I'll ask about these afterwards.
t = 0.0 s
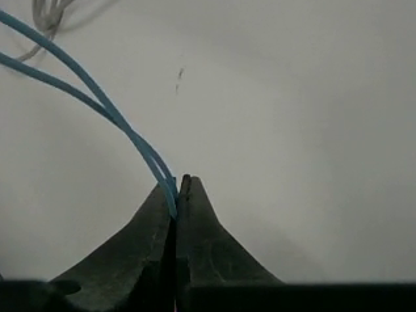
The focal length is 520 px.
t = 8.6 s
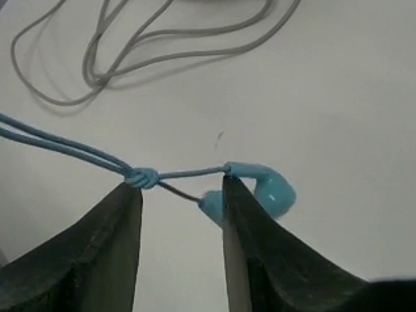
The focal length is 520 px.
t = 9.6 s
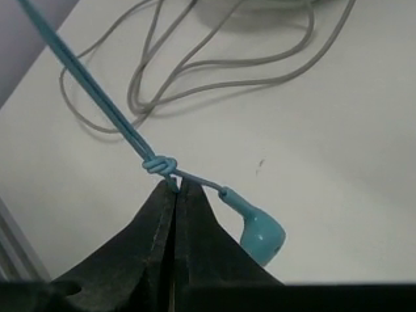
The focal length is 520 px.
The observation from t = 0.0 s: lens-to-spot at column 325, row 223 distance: 193 mm
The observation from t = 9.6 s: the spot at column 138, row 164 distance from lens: 471 mm
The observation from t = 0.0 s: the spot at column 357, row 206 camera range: 185 mm
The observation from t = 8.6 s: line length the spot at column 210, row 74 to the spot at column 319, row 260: 327 mm
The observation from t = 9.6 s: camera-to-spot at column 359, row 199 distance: 330 mm
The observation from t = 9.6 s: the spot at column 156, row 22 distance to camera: 553 mm
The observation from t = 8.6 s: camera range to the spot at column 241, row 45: 399 mm
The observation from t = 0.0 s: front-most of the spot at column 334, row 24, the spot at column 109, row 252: The spot at column 109, row 252
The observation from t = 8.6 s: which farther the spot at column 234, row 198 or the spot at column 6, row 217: The spot at column 6, row 217
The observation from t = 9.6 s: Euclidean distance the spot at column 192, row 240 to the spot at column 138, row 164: 379 mm
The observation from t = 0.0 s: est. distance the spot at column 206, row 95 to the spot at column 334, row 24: 72 mm
